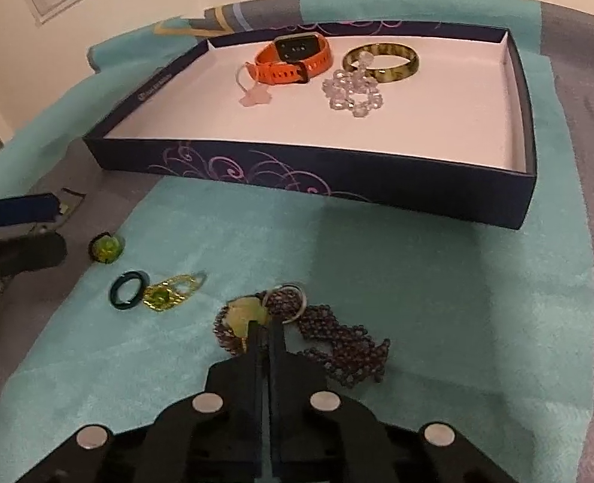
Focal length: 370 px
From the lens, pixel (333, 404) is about 0.077 m away.
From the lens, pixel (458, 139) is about 0.191 m away.
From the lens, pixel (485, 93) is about 0.217 m away.
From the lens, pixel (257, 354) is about 0.100 m away.
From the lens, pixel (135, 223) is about 0.208 m away.
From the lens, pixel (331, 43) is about 0.293 m away.
